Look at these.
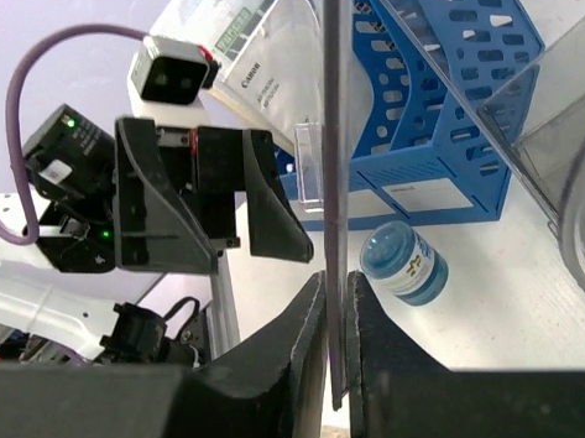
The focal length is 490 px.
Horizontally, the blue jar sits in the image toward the right.
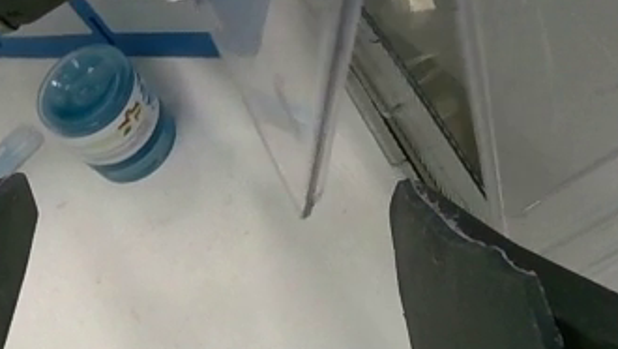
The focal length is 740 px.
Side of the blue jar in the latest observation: left.
